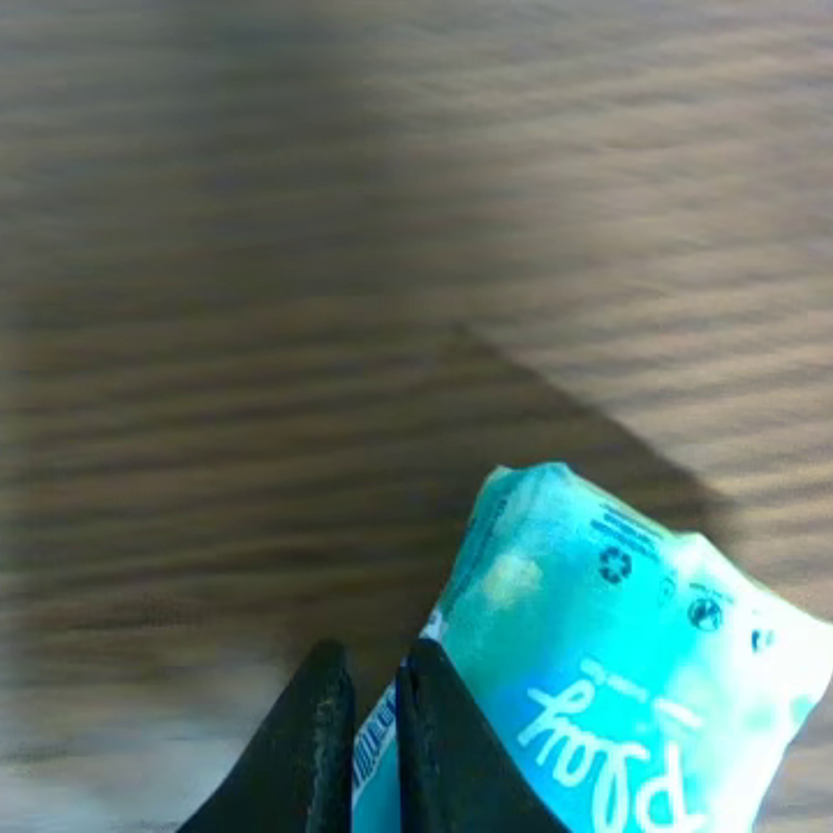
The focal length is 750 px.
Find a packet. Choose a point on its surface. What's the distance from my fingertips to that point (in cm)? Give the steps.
Where the fingertips would meet: pixel (360, 685), depth: about 9.5 cm
Packet: pixel (644, 667), depth: about 9.1 cm
Ahead = object depth - fingertip depth = 9.1 - 9.5 = -0.4 cm
Right of the fingertips: about 3.5 cm
Down from the fingertips: about -0.4 cm
Distance = sqrt(ahead^2 + right^2 + down^2) = sqrt((-0.4)^2 + 3.5^2 + (-0.4)^2) = 3.5 cm
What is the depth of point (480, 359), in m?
0.129
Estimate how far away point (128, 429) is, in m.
0.120
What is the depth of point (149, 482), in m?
0.120
